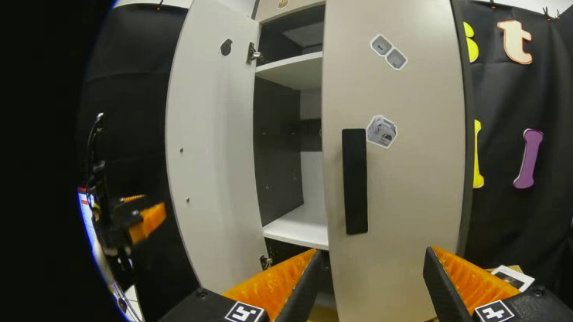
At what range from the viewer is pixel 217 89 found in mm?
475

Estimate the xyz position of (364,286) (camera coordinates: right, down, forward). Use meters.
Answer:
(0.113, 0.239, 0.323)

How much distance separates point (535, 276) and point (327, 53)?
4.516 ft

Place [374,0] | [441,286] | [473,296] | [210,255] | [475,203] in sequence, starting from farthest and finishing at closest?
[475,203], [210,255], [374,0], [441,286], [473,296]

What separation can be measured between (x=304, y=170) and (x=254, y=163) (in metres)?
0.268

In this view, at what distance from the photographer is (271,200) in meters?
0.677

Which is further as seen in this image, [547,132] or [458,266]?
[547,132]

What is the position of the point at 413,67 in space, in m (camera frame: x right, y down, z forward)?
(0.181, -0.170, 0.295)

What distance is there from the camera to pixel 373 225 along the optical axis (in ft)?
1.034

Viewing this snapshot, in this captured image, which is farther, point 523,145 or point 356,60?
point 523,145

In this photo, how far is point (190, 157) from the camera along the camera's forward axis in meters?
0.427

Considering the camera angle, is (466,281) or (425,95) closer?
(466,281)

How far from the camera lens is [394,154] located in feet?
1.012

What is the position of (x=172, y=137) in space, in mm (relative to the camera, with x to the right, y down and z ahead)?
(-220, -50, 381)

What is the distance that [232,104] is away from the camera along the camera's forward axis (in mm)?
526

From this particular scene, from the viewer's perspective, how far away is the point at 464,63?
0.284 metres

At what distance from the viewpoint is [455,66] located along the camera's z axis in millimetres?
292

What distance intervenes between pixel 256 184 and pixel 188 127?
0.896 ft

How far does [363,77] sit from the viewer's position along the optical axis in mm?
294

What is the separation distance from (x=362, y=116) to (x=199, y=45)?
38.0 centimetres

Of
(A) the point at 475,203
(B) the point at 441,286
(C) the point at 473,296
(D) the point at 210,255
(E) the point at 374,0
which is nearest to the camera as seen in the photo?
(C) the point at 473,296

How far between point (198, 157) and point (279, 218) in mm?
368

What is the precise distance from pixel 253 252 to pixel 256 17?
2.404ft
